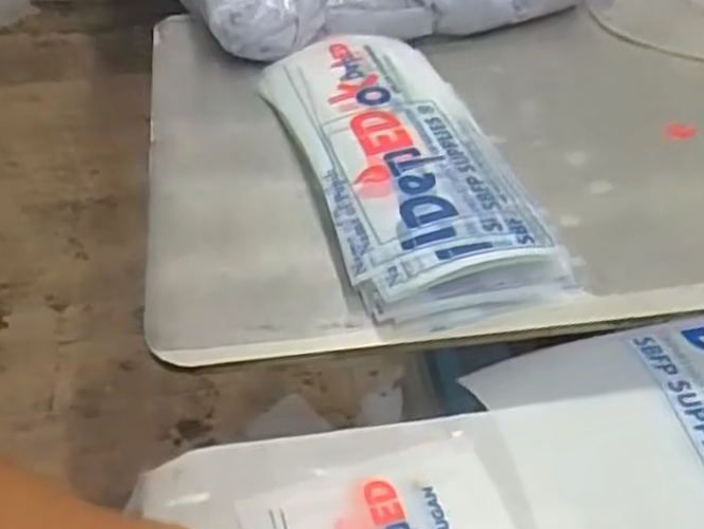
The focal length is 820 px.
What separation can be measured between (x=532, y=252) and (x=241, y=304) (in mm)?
170

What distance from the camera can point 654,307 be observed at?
0.477 m

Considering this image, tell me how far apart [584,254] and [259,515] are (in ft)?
0.848

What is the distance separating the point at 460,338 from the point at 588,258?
0.348 ft

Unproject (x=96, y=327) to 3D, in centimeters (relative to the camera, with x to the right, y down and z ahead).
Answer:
(-46.9, 11.6, 150.1)

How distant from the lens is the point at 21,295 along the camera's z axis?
1540 mm

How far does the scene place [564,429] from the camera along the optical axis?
1.342 ft

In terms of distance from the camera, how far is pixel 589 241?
0.512 meters

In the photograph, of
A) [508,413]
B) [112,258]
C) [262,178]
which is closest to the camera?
[508,413]

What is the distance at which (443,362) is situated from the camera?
1.874 feet

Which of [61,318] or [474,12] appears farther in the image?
[61,318]

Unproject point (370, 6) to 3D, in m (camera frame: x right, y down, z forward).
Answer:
(0.015, -0.205, 0.643)

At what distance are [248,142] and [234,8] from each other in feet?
0.394

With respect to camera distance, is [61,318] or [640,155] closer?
[640,155]

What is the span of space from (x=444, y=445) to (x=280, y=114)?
0.294 meters

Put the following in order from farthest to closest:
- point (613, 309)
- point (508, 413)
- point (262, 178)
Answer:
point (262, 178) > point (613, 309) > point (508, 413)

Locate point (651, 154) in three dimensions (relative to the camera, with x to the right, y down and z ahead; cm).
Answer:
(21.5, -7.9, 58.2)

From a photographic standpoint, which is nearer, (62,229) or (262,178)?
(262,178)

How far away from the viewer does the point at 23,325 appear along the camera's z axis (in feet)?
4.893

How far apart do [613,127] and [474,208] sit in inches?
7.27

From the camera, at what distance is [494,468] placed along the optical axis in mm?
392

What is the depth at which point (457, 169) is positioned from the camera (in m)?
0.514

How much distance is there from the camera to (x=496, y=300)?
46.1cm
